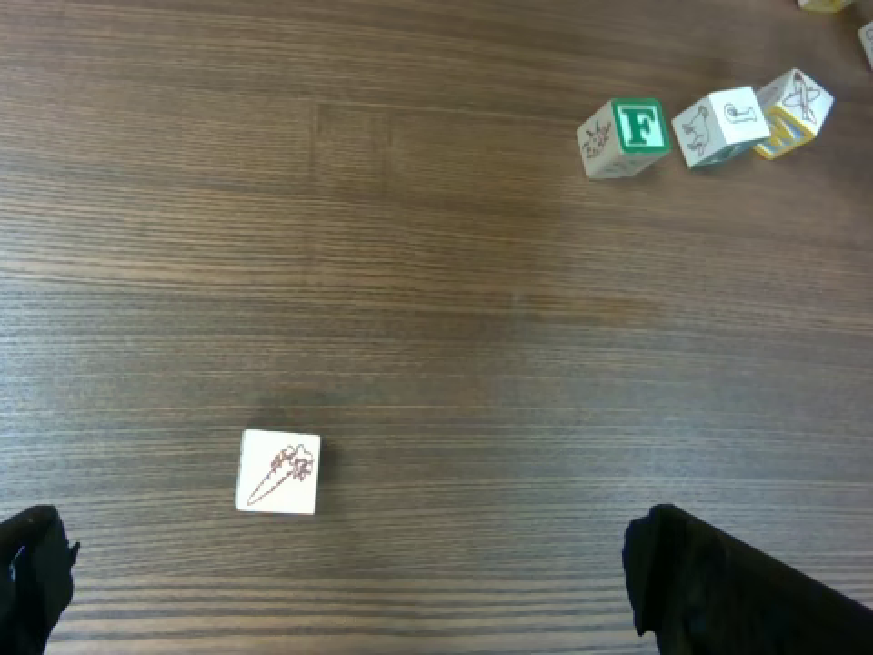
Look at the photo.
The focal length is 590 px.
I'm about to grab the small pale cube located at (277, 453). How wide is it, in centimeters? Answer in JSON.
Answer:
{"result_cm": 2.9}
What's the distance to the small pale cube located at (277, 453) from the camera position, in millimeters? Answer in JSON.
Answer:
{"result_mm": 224}
